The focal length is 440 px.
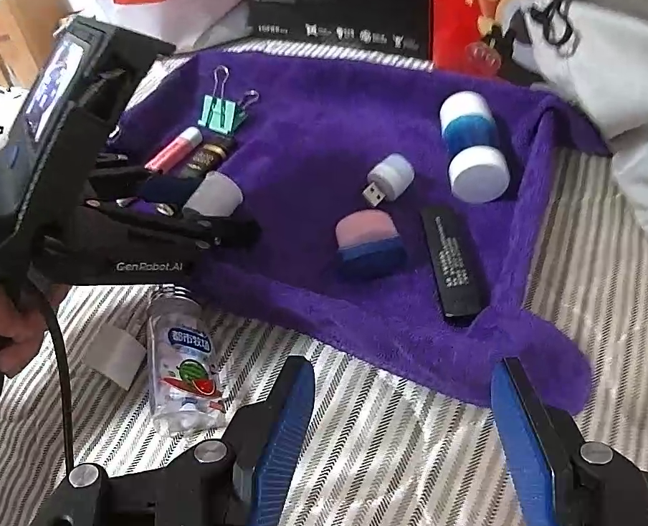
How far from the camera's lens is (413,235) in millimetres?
258

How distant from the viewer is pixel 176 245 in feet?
0.66

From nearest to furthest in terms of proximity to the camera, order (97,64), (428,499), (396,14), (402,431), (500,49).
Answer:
(97,64) < (428,499) < (402,431) < (500,49) < (396,14)

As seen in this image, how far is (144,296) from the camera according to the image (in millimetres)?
275

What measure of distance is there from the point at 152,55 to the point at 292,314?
13.9 cm

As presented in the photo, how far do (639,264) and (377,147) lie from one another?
197mm

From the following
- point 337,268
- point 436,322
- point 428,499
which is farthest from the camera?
point 337,268

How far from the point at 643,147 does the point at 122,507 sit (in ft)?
0.95

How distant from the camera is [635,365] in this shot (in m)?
0.19

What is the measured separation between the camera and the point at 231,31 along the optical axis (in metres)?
0.45

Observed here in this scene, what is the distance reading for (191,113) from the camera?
376 millimetres

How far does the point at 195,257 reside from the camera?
0.21m

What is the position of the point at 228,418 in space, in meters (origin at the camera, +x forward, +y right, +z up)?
(0.218, -0.052, -0.081)

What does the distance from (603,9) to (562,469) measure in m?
0.25

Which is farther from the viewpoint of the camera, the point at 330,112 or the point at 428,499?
the point at 330,112

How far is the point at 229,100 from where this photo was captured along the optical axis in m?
0.37

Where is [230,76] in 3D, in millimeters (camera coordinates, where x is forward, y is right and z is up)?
(376, -92, 170)

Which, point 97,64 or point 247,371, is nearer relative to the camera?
point 97,64

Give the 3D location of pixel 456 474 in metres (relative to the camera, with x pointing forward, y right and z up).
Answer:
(0.181, 0.058, -0.099)

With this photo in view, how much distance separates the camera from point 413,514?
0.573 ft

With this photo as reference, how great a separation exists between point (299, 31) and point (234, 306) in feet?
1.06

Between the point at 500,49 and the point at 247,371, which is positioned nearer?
the point at 247,371

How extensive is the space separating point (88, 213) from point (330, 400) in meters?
0.15
